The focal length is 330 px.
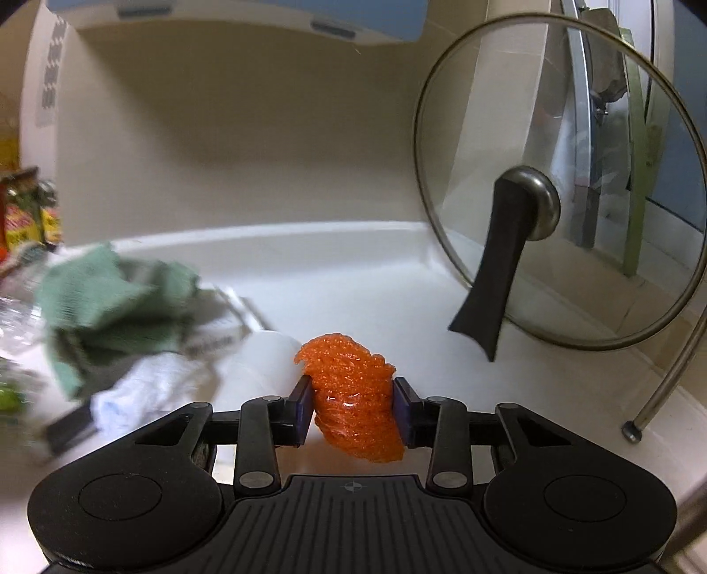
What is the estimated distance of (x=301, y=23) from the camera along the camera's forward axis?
0.616ft

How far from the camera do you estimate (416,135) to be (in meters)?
0.338

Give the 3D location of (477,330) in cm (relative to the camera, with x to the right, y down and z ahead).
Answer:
(12.0, 2.5, 29.7)

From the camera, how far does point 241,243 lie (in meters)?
0.307

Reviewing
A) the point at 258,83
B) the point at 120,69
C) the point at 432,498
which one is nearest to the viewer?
the point at 432,498

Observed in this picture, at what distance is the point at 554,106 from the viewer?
0.939ft

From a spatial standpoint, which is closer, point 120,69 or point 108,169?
point 120,69

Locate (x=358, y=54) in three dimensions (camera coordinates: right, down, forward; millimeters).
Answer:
(8, -250, 262)

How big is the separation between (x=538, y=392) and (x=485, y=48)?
16.34 inches

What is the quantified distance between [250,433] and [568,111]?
1.406ft

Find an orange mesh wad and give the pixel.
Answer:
[354, 393]

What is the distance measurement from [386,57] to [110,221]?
0.316m

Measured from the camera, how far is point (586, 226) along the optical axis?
0.987ft

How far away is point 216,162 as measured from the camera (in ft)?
0.858

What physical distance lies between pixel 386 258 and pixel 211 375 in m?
0.271

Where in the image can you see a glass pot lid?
(561, 186)

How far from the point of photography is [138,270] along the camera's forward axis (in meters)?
0.176

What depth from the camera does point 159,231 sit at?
0.872ft

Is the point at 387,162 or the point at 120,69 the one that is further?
the point at 387,162
